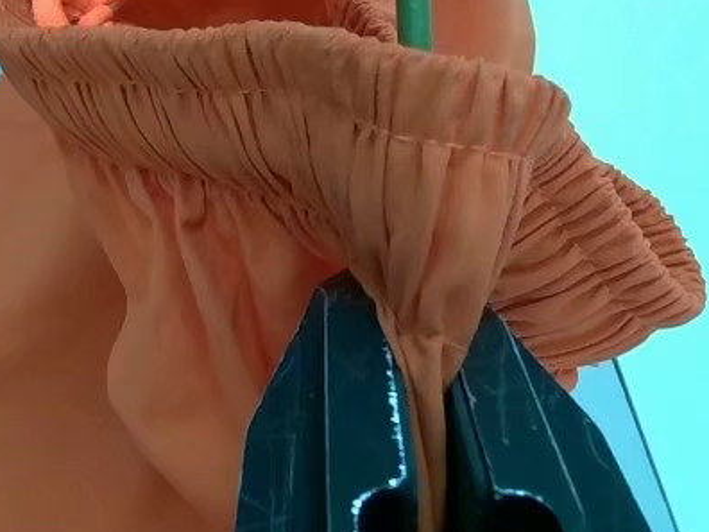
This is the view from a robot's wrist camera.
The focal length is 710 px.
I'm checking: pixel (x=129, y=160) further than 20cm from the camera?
No.
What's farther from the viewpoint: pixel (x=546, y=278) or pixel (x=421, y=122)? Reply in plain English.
Probably pixel (x=546, y=278).
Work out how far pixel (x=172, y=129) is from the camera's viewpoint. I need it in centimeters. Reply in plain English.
Its depth is about 9.4cm.
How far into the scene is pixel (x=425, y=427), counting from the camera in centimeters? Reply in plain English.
About 6.8cm from the camera.
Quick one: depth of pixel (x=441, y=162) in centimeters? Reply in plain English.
It's roughly 6.7cm from the lens.
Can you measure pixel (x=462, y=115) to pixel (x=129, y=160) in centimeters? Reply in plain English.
roughly 6.2cm
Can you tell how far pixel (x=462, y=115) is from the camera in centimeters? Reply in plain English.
6.6cm, roughly.
